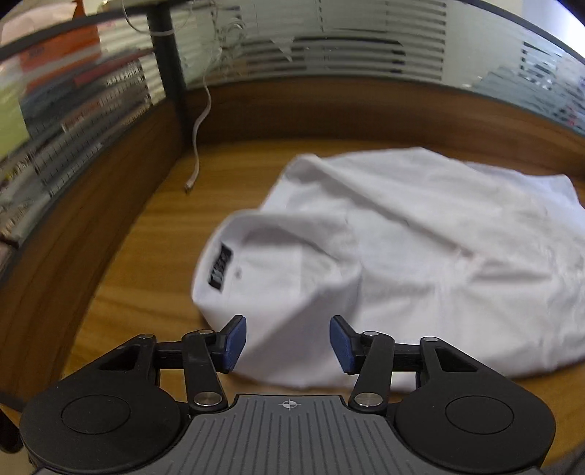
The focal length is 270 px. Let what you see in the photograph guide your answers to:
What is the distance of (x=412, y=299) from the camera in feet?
0.83

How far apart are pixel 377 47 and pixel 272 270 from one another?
0.44 meters

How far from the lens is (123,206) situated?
35.0 centimetres

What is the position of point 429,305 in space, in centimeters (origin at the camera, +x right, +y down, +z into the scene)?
(13.5, 5.7, 24.7)

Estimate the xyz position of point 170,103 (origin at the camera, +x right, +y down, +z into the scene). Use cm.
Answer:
(-24.5, -28.8, 44.3)

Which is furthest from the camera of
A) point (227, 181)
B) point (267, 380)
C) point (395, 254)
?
point (227, 181)

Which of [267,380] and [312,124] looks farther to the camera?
[312,124]

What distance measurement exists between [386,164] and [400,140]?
173 millimetres

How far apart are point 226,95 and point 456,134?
472 mm

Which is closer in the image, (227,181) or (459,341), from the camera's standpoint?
(459,341)

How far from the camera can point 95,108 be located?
257 millimetres

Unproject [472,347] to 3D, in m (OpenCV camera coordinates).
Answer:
(0.172, 0.095, 0.210)

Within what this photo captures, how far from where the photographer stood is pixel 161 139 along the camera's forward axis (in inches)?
17.04

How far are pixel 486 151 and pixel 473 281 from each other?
1.278 feet

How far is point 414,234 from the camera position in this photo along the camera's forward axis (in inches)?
11.95

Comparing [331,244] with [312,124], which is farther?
[312,124]

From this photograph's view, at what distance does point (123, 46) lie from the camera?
0.869ft

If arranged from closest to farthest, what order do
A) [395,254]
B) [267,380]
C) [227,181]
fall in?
1. [267,380]
2. [395,254]
3. [227,181]

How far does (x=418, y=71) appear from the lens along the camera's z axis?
0.40 m

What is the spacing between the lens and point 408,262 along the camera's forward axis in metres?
0.28

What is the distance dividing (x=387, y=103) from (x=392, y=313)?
15.83 inches

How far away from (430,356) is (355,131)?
1.654 feet

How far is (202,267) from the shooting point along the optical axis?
268mm
